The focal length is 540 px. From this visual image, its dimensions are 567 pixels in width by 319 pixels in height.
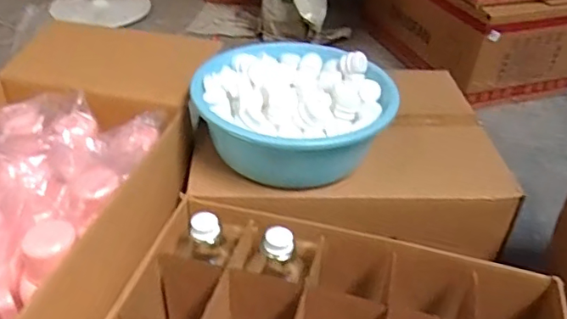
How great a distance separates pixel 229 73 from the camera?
1002mm

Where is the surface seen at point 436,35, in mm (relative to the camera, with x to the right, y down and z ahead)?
(488, -396, 1716)

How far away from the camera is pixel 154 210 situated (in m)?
0.83

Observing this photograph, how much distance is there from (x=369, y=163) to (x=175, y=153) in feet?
1.20

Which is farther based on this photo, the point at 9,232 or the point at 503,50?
the point at 503,50

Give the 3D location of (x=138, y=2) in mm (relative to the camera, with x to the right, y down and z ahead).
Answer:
(-596, -648, 2219)

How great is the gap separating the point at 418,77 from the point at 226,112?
584 millimetres

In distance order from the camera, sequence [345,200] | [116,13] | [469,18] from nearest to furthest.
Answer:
[345,200], [469,18], [116,13]

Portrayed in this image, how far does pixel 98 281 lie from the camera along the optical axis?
2.351 ft

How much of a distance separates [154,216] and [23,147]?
0.27 m

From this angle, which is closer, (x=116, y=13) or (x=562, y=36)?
(x=562, y=36)

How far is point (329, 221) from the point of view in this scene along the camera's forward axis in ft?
3.09

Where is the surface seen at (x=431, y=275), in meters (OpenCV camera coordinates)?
(0.244, 0.191, 0.886)

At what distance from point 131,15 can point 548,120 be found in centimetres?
158.8

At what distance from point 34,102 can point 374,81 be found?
2.140ft

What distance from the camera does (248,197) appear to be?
95.2 cm

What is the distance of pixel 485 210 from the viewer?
97.8cm

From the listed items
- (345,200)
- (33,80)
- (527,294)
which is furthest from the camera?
(33,80)

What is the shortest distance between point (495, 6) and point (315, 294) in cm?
105.5

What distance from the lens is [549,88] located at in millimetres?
1779

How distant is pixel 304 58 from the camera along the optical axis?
109.6 centimetres

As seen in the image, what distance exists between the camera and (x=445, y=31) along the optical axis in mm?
1667

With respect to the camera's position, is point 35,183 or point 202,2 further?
point 202,2
